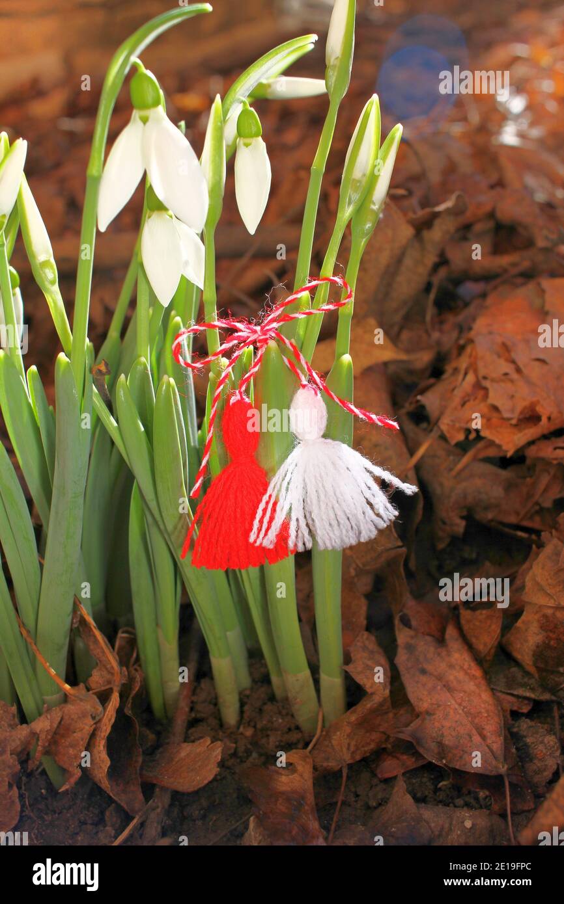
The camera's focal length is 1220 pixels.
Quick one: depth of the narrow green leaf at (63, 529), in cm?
I'd estimate 23.7cm.
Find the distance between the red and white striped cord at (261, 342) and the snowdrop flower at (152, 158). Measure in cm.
Around 4.0cm, point to point.
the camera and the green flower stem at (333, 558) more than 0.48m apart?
nope
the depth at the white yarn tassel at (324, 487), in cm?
About 22.3cm from the camera.
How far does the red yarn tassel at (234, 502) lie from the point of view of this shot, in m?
Maybe 0.228m.
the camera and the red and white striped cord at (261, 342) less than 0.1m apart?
nope
